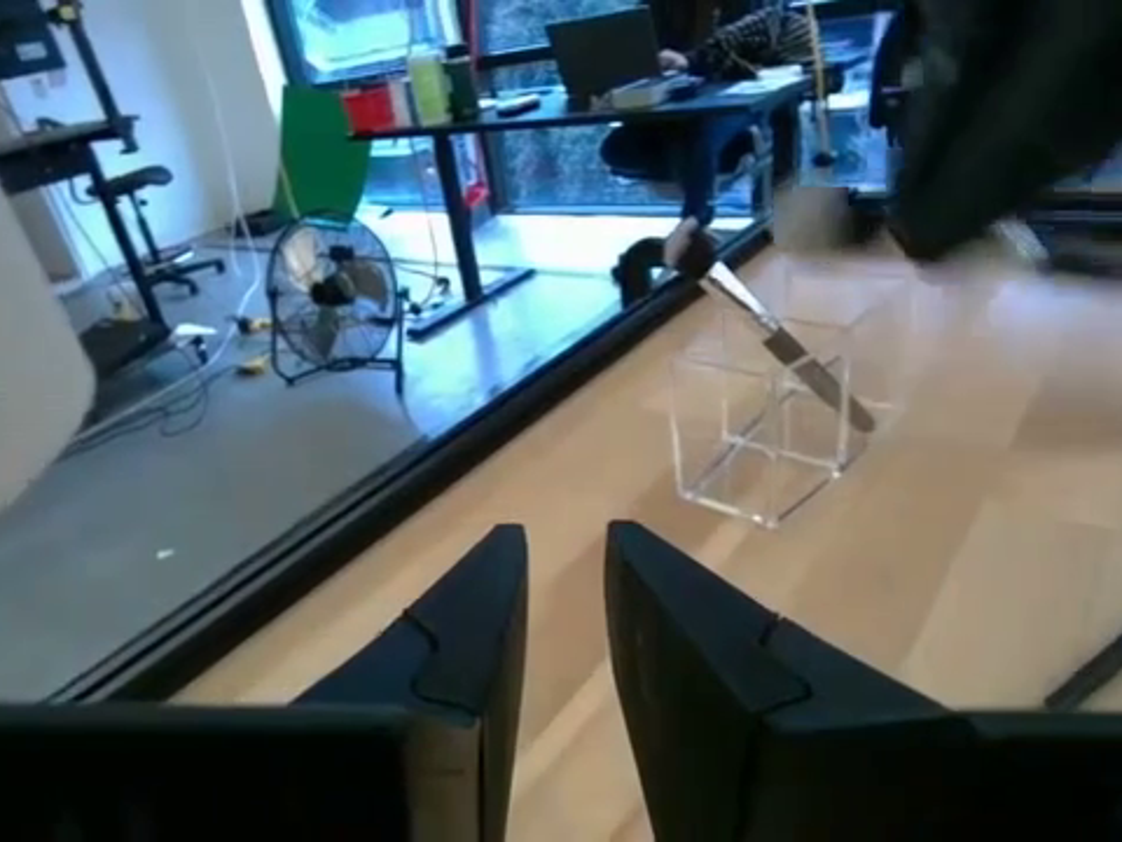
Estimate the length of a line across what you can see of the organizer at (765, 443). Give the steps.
Physical size: about 13.0 cm
Edge pixels: (671, 390), (905, 395)
Apparent size = sqrt((905 - 671)^2 + (395 - 390)^2) = 234 px
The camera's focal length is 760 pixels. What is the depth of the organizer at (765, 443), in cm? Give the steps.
Depth = focal length * physical size / apparent size = 760 * 13.0 / 234 = 42.2 cm
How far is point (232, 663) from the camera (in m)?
0.328
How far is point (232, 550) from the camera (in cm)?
189.2
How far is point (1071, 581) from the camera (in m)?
0.284
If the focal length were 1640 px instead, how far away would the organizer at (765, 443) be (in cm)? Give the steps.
Depth = focal length * physical size / apparent size = 1640 * 13.0 / 234 = 91.1 cm
